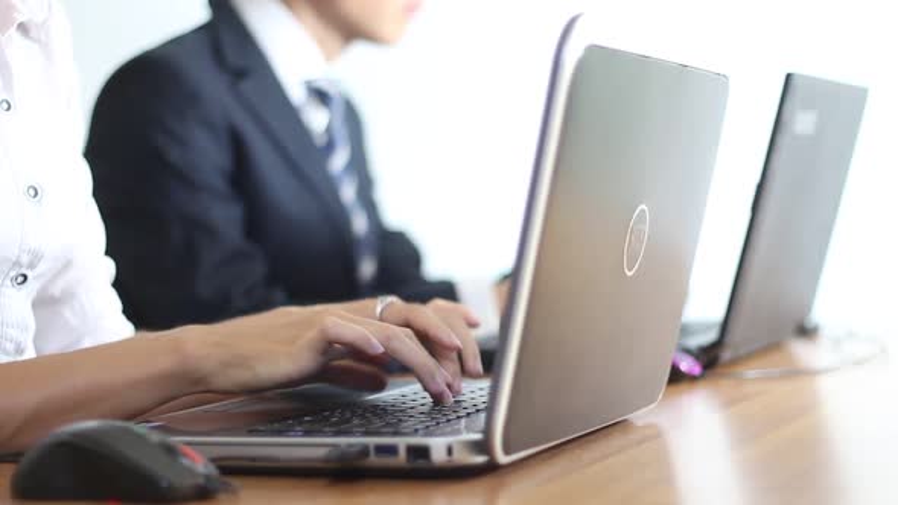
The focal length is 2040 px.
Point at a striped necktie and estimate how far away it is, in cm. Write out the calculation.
Position in the image: (346, 180)
Endpoints: (321, 81), (370, 289)
Apparent size = sqrt((370 - 321)**2 + (289 - 81)**2) = 214 px
Real size ~ 24.4 cm
Distance from the camera = focal length * real size / apparent size = 2040 * 24.4 / 214 = 232.6 cm
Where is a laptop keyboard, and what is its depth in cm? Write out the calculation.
Position in the image: (382, 414)
Endpoints: (251, 432), (486, 402)
Apparent size = sqrt((486 - 251)**2 + (432 - 402)**2) = 237 px
Real size ~ 14.6 cm
Distance from the camera = focal length * real size / apparent size = 2040 * 14.6 / 237 = 125.7 cm
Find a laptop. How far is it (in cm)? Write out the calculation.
Position in the image: (557, 291)
Endpoints: (229, 469), (726, 95)
Apparent size = sqrt((726 - 229)**2 + (469 - 95)**2) = 622 px
Real size ~ 36.4 cm
Distance from the camera = focal length * real size / apparent size = 2040 * 36.4 / 622 = 119.4 cm
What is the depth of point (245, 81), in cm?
218.2
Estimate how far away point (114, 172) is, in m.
2.10
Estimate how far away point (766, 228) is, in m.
1.65
